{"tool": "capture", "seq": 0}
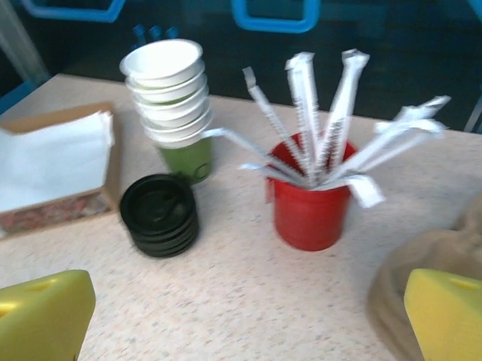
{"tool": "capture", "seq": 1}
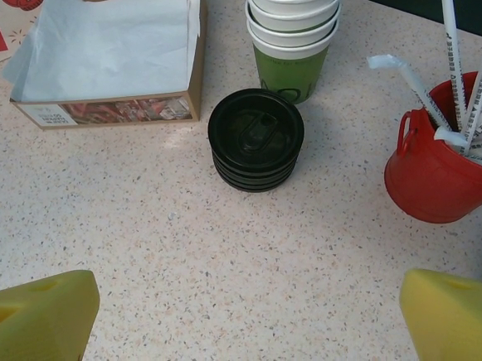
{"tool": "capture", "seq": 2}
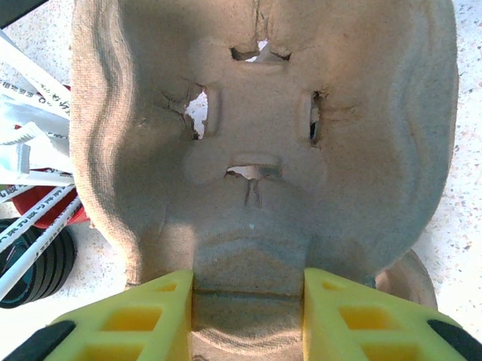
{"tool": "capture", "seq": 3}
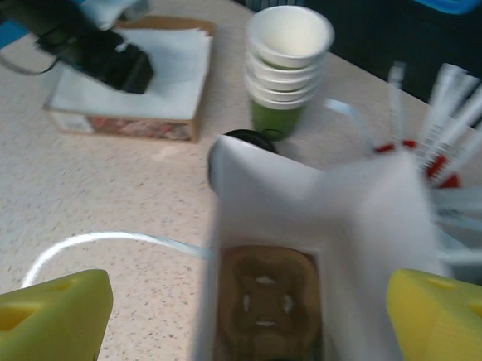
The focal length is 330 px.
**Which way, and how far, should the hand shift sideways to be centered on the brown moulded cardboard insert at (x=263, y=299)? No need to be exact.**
right by 2 cm

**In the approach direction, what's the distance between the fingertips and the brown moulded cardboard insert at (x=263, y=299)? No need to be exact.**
about 20 cm

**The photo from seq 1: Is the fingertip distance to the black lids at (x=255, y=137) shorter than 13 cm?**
no

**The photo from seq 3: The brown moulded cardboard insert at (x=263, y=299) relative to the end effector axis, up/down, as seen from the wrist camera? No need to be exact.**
down by 23 cm

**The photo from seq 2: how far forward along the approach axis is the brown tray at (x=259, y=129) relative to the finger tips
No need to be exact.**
about 6 cm

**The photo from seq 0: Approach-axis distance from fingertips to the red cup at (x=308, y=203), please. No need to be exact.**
about 21 cm

